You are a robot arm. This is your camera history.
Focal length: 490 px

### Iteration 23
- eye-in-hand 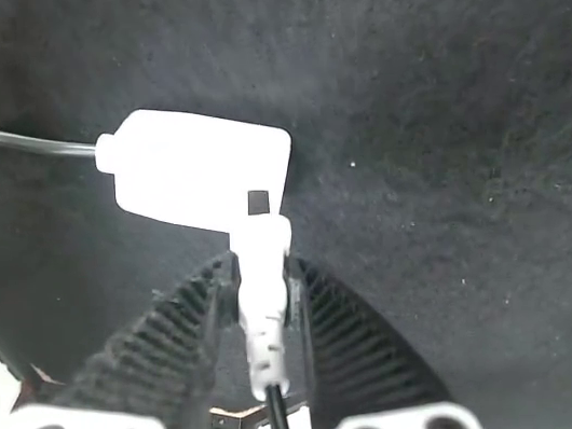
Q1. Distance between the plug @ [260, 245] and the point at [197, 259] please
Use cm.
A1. 6.1 cm.


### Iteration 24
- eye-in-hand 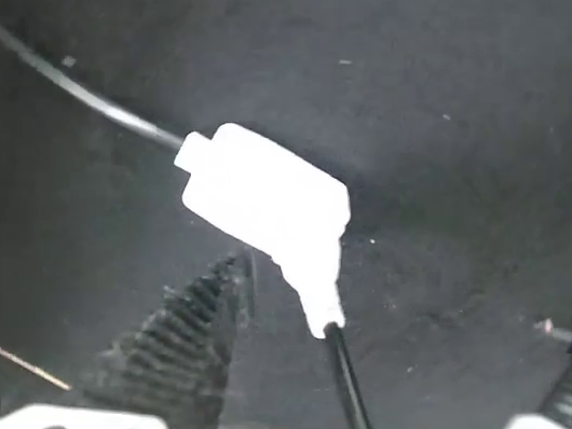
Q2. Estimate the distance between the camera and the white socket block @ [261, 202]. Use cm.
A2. 15.8 cm.

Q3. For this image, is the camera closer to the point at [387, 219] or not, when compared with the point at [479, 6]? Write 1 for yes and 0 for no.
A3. 0


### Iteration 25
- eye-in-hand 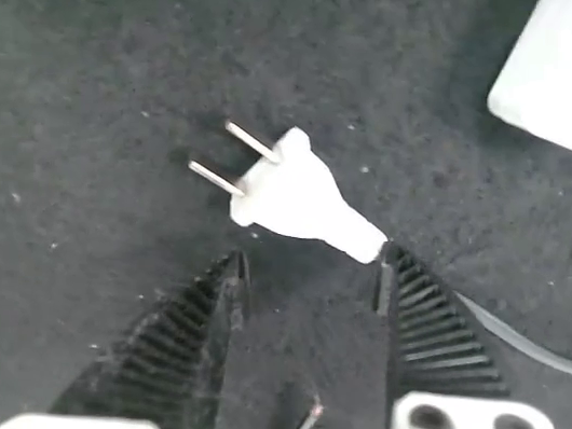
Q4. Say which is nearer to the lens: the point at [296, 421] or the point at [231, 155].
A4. The point at [231, 155].

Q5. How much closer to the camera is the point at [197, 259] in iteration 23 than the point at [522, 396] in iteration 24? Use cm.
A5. 3.7 cm.

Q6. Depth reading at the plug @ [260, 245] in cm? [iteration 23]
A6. 12.7 cm.

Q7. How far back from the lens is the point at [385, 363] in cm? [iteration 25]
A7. 15.5 cm.

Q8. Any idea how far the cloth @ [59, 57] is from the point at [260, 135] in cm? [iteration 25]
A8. 4.4 cm.

